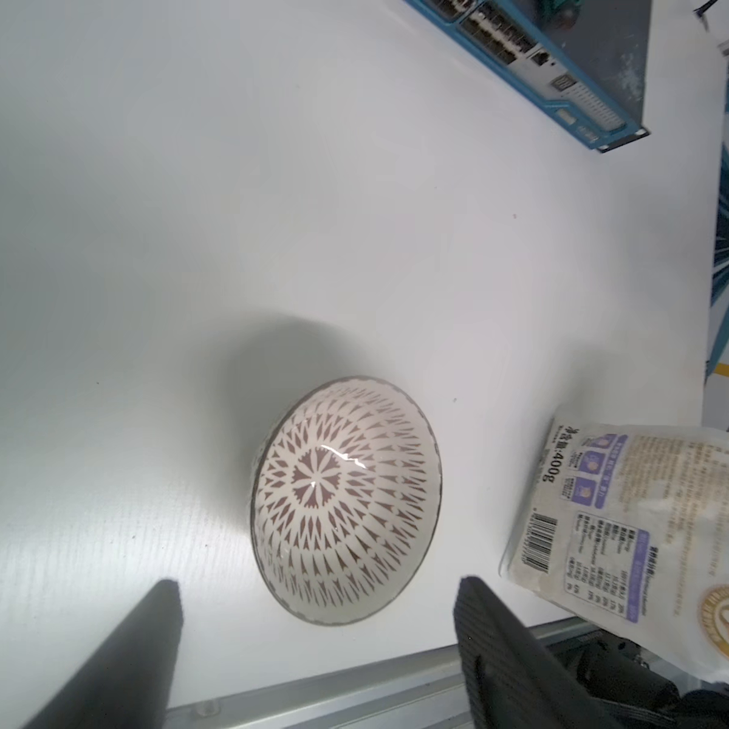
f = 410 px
Should you shift left or right to be lined up with the patterned bowl at pixel 347,484? Tell me briefly.

Right.

Quick one: depth of the patterned bowl at pixel 347,484, in meters? Round it. Tell me briefly.

Estimated at 0.25 m.

